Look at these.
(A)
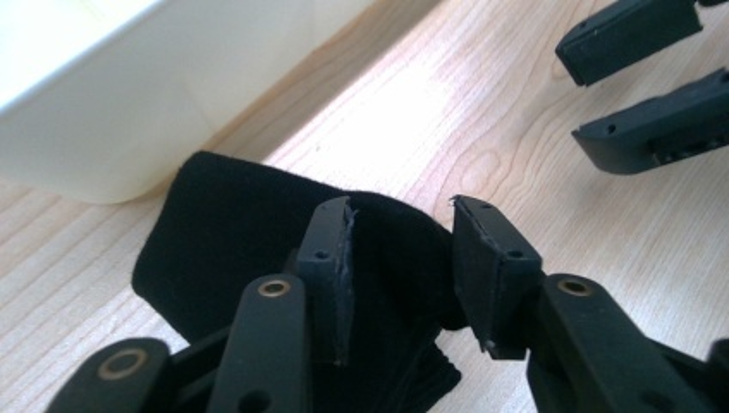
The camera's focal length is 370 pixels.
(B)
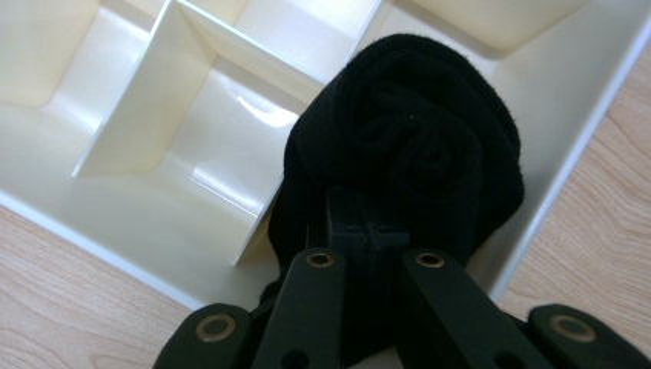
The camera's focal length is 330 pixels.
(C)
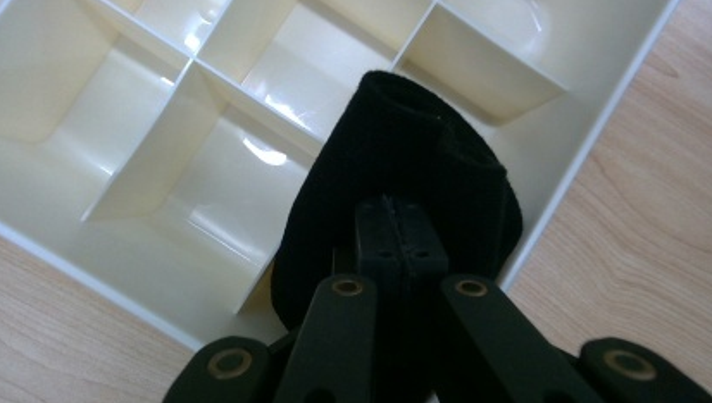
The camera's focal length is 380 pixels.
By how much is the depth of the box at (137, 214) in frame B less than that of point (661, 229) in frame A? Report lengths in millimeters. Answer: 60
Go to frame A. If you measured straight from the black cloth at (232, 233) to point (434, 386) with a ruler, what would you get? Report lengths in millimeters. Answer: 79
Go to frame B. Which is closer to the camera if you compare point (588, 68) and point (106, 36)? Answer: point (588, 68)
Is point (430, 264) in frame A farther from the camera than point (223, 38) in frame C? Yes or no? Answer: no
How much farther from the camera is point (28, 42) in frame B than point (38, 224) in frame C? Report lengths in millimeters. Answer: 29
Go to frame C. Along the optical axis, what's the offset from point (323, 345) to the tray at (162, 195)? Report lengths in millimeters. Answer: 109
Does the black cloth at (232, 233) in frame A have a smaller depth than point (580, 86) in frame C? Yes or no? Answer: yes
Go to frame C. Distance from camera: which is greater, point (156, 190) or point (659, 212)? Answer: point (659, 212)
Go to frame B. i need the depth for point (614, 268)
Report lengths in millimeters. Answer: 156
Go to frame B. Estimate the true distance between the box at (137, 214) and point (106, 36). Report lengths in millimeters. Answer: 98
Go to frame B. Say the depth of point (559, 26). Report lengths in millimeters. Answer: 116
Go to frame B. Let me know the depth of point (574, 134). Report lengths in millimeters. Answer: 78
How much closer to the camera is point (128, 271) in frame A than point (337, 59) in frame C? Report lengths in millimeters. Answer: 34
